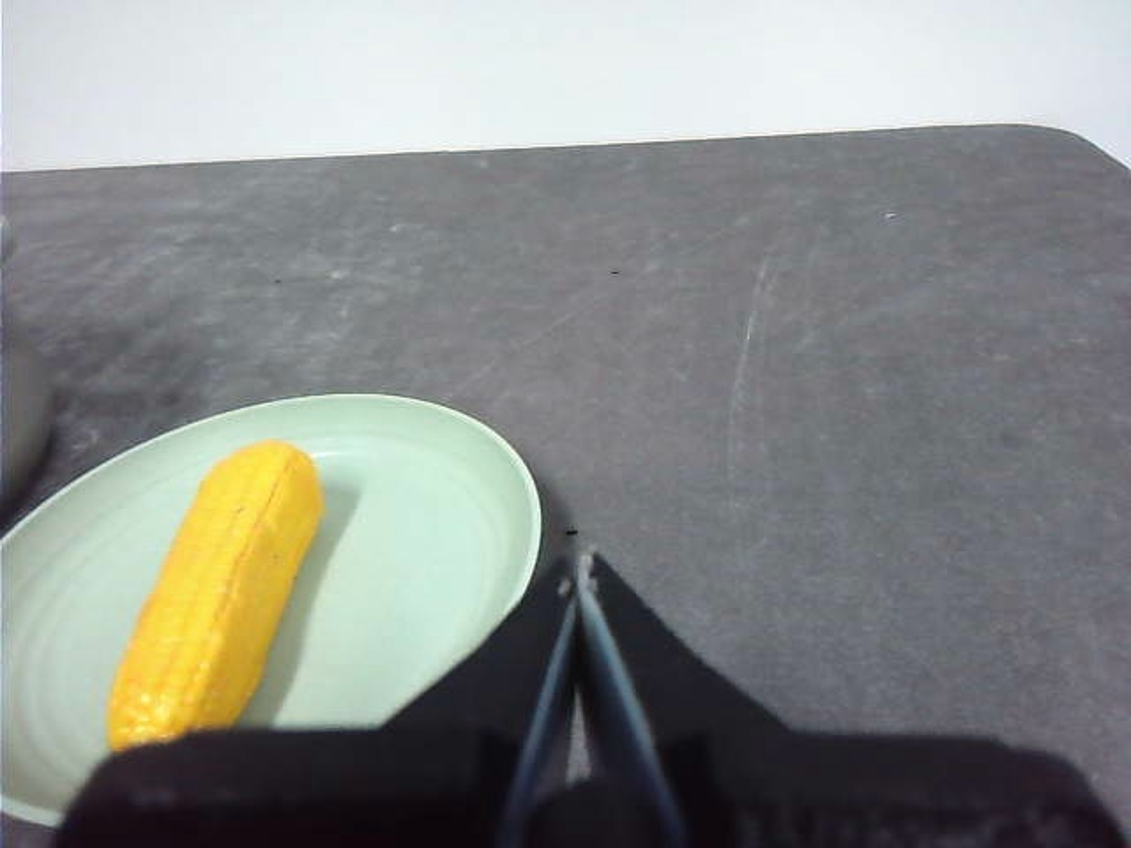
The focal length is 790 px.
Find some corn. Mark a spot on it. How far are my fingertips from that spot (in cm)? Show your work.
Where the fingertips would meet: at (579, 575), depth ≈ 13.4 cm
Corn: at (195, 661), depth ≈ 22.8 cm
Ahead = object depth - fingertip depth = 22.8 - 13.4 = 9.4 cm
Right of the fingertips ≈ -10.9 cm
Down from the fingertips ≈ 4.2 cm
Distance = sqrt(ahead^2 + right^2 + down^2) = sqrt(9.4^2 + (-10.9)^2 + 4.2^2) = 15.0 cm
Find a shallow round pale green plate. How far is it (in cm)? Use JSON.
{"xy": [417, 564], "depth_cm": 29.9}
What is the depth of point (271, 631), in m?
0.266
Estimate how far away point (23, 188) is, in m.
0.756
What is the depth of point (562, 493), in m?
0.333
